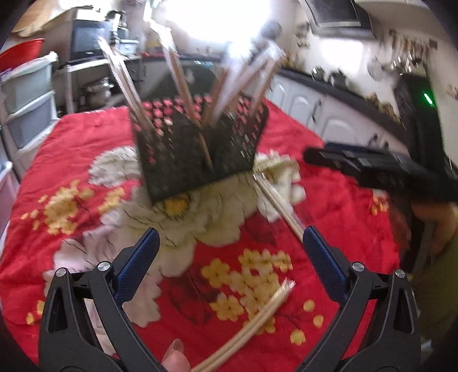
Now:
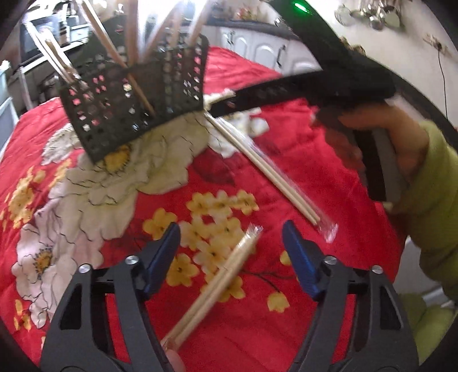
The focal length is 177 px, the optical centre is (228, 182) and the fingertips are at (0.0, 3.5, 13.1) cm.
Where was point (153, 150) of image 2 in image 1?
[211, 204]
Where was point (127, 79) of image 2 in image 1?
[198, 138]
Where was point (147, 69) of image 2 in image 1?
[215, 130]
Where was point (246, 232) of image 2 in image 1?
[281, 284]
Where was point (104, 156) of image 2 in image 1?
[163, 199]
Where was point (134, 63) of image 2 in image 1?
[207, 123]
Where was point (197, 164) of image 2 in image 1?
[248, 225]
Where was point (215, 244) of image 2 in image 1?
[258, 291]
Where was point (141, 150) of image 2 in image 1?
[200, 202]
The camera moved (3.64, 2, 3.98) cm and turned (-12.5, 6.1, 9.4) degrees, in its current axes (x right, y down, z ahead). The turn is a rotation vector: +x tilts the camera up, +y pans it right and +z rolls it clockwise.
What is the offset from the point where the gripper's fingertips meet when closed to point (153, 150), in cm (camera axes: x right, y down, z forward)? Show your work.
Match in image 1: (211, 204)
Lens distortion: too large to triangulate
Estimated depth ≈ 17.5 cm
Right of the camera ≈ -8.0 cm
Down from the camera ≈ -3.5 cm
Offset = (right, down, depth) − fingertips = (-8.0, -3.5, 17.5) − (0.0, 3.5, 13.1) = (-8.0, -7.0, 4.4) cm
Between the fingers? no
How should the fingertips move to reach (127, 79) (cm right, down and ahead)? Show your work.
Match in image 1: (198, 138)
Lens distortion: too large to triangulate
Estimated depth ≈ 13.2 cm
Right of the camera ≈ -10.0 cm
Down from the camera ≈ -10.2 cm
Offset = (right, down, depth) − fingertips = (-10.0, -10.2, 13.2) − (0.0, 3.5, 13.1) = (-10.0, -13.7, 0.1) cm
Between the fingers? no
